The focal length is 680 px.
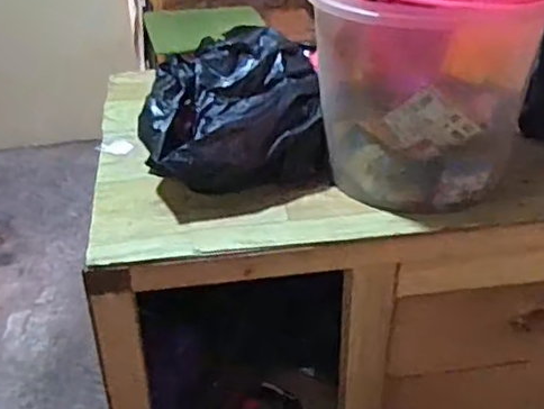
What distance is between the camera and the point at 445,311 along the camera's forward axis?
82.9 centimetres

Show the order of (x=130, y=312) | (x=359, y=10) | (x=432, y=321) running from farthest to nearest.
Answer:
(x=432, y=321), (x=130, y=312), (x=359, y=10)

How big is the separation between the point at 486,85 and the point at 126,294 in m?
0.428

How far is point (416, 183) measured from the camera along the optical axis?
2.498 feet

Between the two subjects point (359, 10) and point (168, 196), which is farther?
point (168, 196)

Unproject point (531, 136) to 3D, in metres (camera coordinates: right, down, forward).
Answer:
(0.350, -0.092, 0.936)

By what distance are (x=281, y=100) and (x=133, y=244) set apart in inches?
9.25

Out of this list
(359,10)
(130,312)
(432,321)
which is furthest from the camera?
(432,321)

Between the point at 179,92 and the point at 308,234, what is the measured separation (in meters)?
0.219

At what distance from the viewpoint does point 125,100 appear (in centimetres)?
105.1

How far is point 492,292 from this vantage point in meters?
0.820

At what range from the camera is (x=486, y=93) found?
69.3 centimetres

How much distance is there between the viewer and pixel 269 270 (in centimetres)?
72.9

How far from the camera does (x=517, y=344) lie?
0.881 meters

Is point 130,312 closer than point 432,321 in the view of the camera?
Yes

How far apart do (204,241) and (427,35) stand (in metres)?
0.310

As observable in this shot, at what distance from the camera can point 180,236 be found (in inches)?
29.22

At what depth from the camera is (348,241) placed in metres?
0.741

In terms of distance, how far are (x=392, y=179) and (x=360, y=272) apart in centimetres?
11.0

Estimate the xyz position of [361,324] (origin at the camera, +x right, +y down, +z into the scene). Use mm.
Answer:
(105, 141, 808)

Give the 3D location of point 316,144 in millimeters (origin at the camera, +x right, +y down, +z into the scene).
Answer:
(53, -72, 816)

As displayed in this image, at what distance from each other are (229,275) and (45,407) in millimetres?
1433
